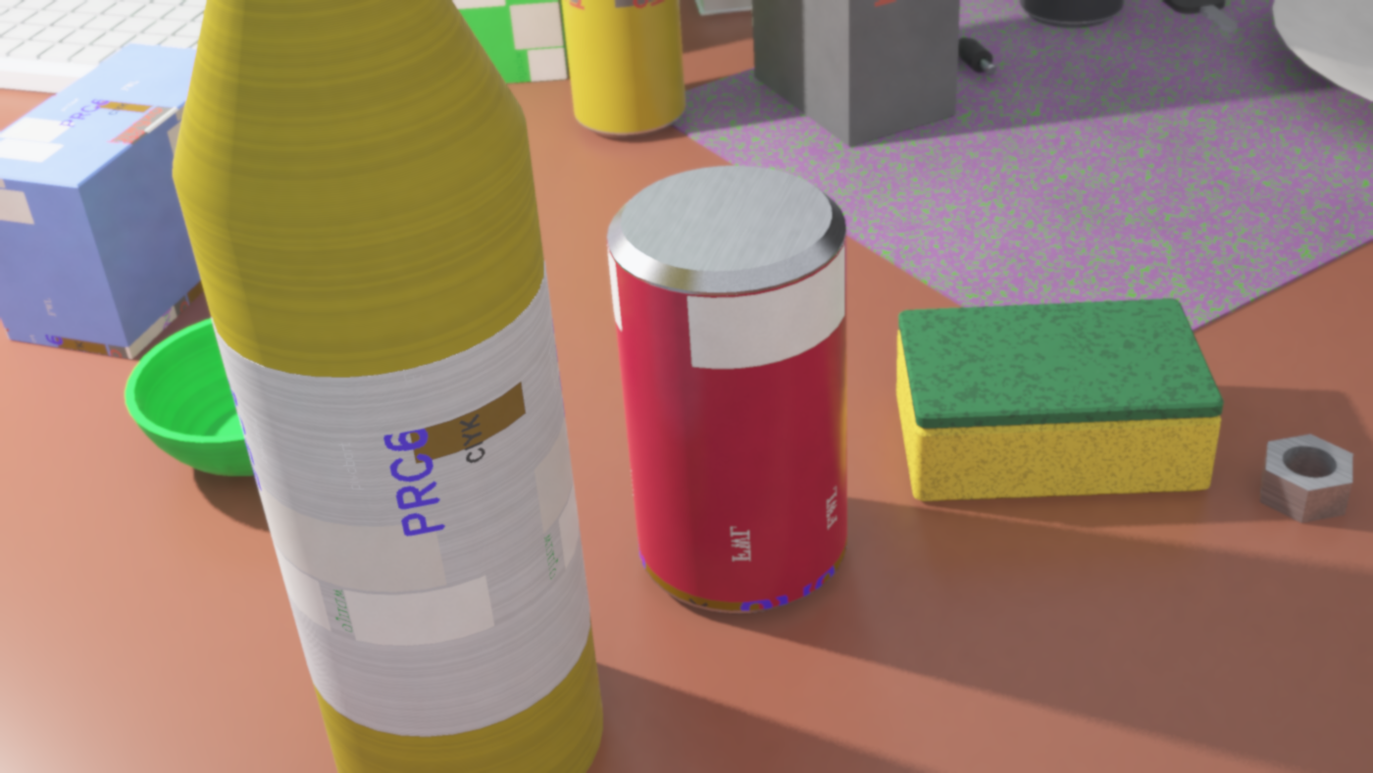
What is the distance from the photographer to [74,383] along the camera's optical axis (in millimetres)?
610

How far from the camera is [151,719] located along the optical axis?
465 millimetres

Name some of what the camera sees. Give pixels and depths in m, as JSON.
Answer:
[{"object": "sponge", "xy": [1055, 400], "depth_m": 0.504}, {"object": "nut", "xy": [1306, 478], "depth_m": 0.501}]

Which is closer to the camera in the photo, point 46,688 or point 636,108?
point 46,688

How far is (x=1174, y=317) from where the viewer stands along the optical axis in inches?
21.17

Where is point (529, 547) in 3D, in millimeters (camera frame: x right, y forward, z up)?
(-38, 382, -39)

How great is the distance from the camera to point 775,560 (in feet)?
1.54

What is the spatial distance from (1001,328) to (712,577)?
0.14 meters

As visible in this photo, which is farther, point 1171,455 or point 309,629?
point 1171,455

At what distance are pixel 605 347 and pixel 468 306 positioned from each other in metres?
0.27

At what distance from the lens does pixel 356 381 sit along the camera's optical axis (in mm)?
337

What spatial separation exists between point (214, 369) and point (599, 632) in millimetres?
195

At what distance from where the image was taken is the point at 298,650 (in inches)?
19.09

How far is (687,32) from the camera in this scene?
33.29 inches

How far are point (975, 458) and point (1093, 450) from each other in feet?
0.12

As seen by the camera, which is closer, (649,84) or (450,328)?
(450,328)

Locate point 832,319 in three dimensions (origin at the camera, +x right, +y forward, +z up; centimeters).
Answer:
(4.0, 43.7, 1.8)

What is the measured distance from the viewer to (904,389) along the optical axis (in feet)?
1.77
